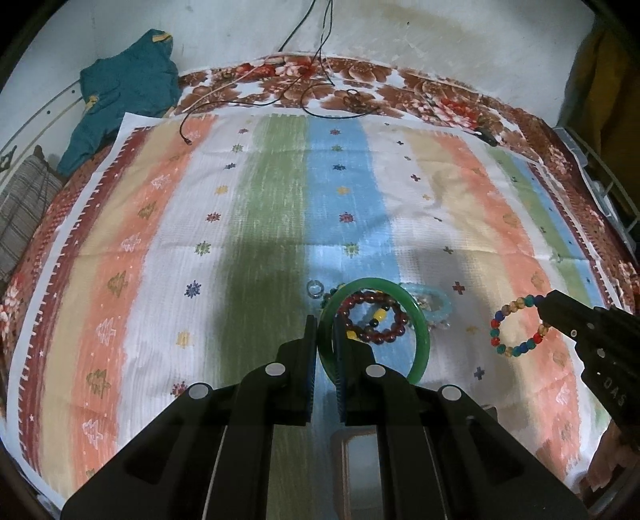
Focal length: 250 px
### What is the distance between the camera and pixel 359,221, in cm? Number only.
33.9

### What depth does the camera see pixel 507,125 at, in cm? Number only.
62.1

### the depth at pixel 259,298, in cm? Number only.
26.4

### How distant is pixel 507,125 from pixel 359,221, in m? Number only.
0.839

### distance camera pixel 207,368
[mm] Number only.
213

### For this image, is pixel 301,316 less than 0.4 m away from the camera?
yes

